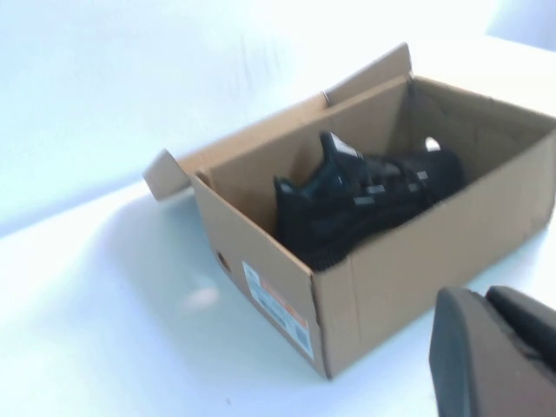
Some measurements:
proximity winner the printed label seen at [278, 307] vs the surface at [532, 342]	The surface at [532, 342]
